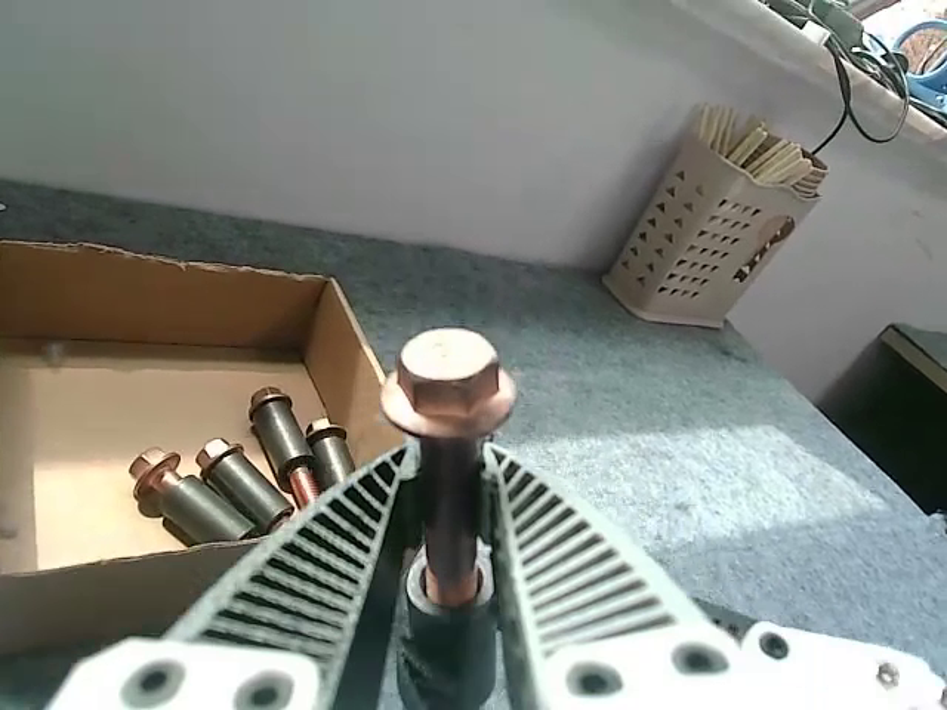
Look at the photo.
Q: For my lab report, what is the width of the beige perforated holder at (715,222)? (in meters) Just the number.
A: 0.121
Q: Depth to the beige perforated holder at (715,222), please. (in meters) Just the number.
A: 0.538
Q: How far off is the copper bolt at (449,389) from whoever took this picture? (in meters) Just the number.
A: 0.105
